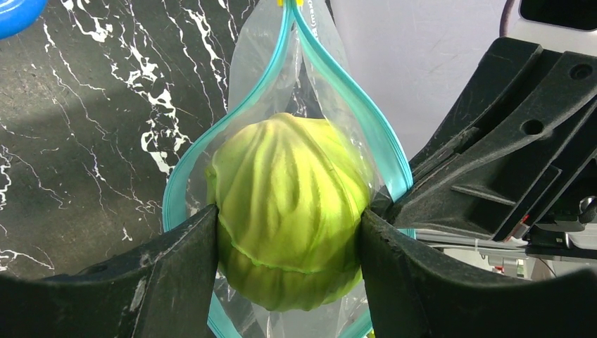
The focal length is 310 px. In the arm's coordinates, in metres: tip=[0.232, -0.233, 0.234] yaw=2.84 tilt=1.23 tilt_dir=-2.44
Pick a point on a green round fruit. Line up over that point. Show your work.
Green round fruit: pixel (288, 204)
Going straight down, the gripper lands at: (85, 198)
Gap right in the picture ~ -0.025 m (as if seen from straight overhead; perspective puts the point's pixel right of the landing spot)
Gap up in the picture ~ 0.005 m
Picture right, in the arm's axes = (cos(yaw), sin(yaw)) = (cos(2.84), sin(2.84)) = (-0.955, 0.297)
Picture up, in the arm's axes = (-sin(yaw), cos(yaw)) = (-0.297, -0.955)
Move = gap right * picture right + gap up * picture up = -0.025 * (-0.955, 0.297) + 0.005 * (-0.297, -0.955) = (0.022, -0.012) m
Goal = tip + move = (0.232, -0.233) + (0.022, -0.012) = (0.254, -0.245) m
Length of the move = sqrt(0.022**2 + (-0.012)**2) = 0.025 m
Already lined up (within 0.02 m)? 0.025 >= 0.02, so no
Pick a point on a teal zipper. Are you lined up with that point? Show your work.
Teal zipper: pixel (338, 84)
Going straight down, the gripper lands at: (85, 198)
Gap right in the picture ~ 0.002 m
Gap up in the picture ~ 0.058 m
Picture right, in the arm's axes = (cos(yaw), sin(yaw)) = (cos(2.84), sin(2.84)) = (-0.955, 0.297)
Picture up, in the arm's axes = (-sin(yaw), cos(yaw)) = (-0.297, -0.955)
Move = gap right * picture right + gap up * picture up = 0.002 * (-0.955, 0.297) + 0.058 * (-0.297, -0.955) = (-0.019, -0.055) m
Goal = tip + move = (0.232, -0.233) + (-0.019, -0.055) = (0.213, -0.288) m
Length of the move = sqrt((-0.019)**2 + (-0.055)**2) = 0.058 m
Lined up (within 0.02 m)? 0.058 >= 0.02, so no
